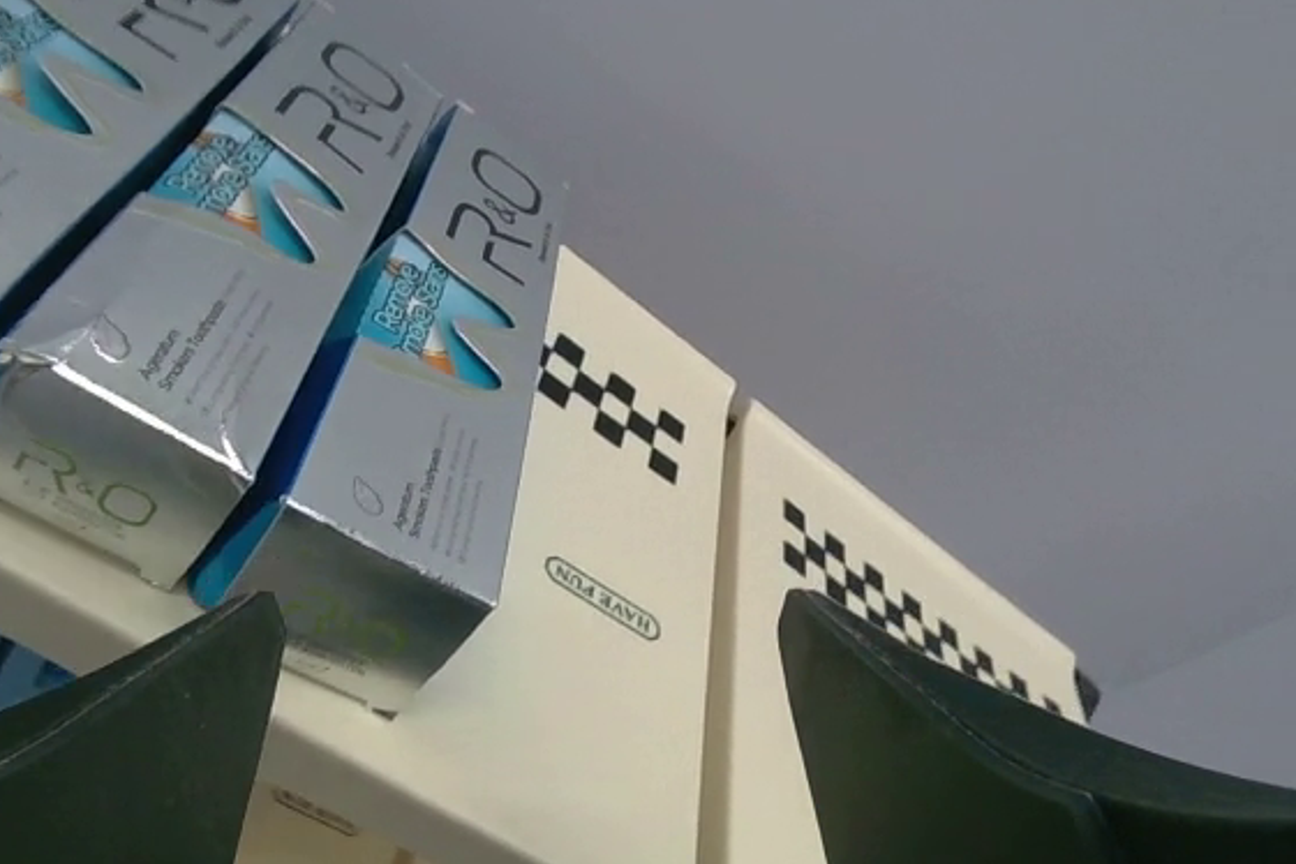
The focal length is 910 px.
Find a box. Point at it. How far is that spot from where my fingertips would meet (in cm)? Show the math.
Where the fingertips would meet: pixel (524, 610), depth ≈ 14.9 cm
Box: pixel (128, 414), depth ≈ 15.1 cm
Ahead = object depth - fingertip depth = 15.1 - 14.9 = 0.2 cm
Right of the fingertips ≈ -6.6 cm
Down from the fingertips ≈ -3.2 cm
Total distance = sqrt(ahead^2 + right^2 + down^2) = sqrt(0.2^2 + (-6.6)^2 + (-3.2)^2) = 7.3 cm
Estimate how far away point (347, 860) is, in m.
0.386
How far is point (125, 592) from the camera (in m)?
0.174
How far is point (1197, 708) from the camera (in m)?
0.886
